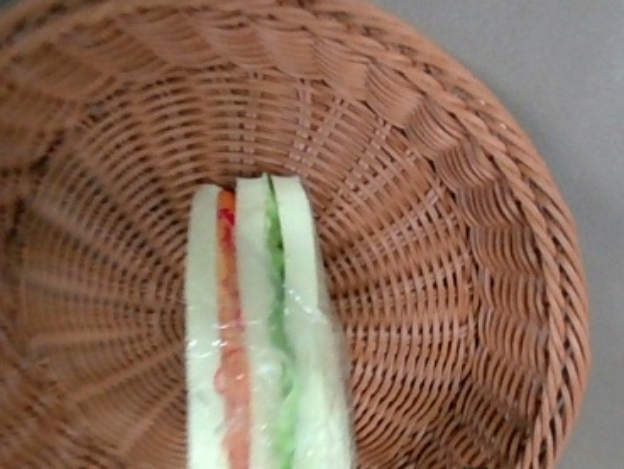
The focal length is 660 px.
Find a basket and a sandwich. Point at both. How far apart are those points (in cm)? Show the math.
Basket: pixel (44, 236), depth ~ 29.8 cm
Sandwich: pixel (261, 395), depth ~ 22.2 cm
Offset across the image ~ 12.3 cm
Depth offset = 29.8 - 22.2 = 7.6 cm
Distance = sqrt(offset across the image**2 + depth offset**2) = sqrt(12.3**2 + 7.6**2) = 14.5 cm
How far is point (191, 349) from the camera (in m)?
0.23
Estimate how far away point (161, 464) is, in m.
0.33
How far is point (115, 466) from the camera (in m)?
0.33
